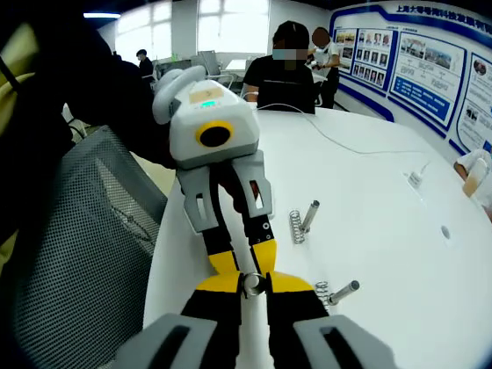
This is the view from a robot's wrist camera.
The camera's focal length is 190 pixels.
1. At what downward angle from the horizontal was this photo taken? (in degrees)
42
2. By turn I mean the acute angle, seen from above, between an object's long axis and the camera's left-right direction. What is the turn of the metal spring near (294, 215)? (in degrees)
89
